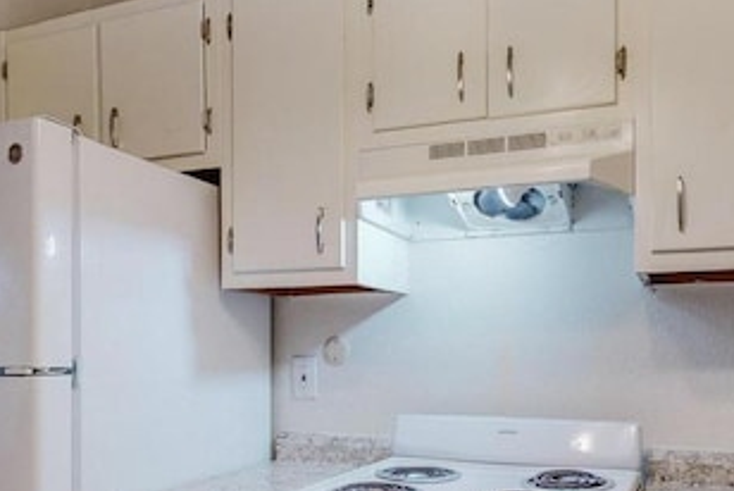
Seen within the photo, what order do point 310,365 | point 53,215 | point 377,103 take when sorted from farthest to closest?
point 310,365 > point 377,103 > point 53,215

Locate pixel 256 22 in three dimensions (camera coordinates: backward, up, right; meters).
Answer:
(-1.99, 0.56, -0.27)

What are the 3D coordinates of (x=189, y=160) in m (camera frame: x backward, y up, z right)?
(-2.06, 0.21, -0.47)

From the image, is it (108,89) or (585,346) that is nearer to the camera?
(585,346)

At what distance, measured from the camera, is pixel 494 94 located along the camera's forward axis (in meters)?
1.68

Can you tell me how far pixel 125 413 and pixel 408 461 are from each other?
0.71 meters

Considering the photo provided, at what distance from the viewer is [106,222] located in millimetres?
1632

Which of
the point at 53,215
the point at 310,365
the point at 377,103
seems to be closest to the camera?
the point at 53,215

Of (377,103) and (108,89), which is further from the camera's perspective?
(108,89)

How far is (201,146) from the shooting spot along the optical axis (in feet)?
6.69

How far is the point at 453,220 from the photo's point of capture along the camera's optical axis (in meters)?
1.93

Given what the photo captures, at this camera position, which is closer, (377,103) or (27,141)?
(27,141)

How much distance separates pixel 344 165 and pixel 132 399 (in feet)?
2.42

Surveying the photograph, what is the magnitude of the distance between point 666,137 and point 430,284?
0.77 meters

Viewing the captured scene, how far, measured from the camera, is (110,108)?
2.18 meters

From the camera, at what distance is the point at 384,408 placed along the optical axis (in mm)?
2038

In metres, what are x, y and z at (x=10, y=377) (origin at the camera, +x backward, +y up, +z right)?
(-1.47, -0.27, -0.69)

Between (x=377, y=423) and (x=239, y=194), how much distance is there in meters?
0.74

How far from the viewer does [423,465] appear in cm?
176

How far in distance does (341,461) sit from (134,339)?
71 centimetres

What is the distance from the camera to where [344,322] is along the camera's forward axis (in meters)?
2.13

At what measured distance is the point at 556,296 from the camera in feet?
6.09

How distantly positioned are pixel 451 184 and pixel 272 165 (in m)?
0.55
